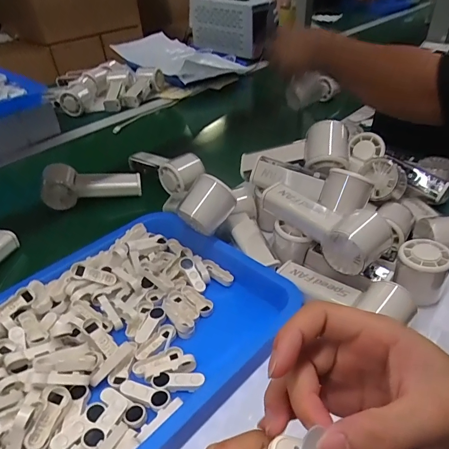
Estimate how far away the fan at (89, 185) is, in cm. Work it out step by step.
Endpoints: (40, 187), (141, 187)
Actual size ≈ 16.3 cm
Size in the image = 141 − 40 = 101 px
Focal length ≈ 370 px
Distance from the camera = focal length × actual size ÷ size in the image = 370 × 16.3 ÷ 101 = 59.7 cm
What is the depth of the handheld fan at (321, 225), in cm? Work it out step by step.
Endpoints: (273, 184), (368, 266)
Actual size ≈ 14.7 cm
Size in the image = √((368 − 273)² + (266 − 184)²) = 125 px
Distance from the camera = focal length × actual size ÷ size in the image = 370 × 14.7 ÷ 125 = 43.5 cm
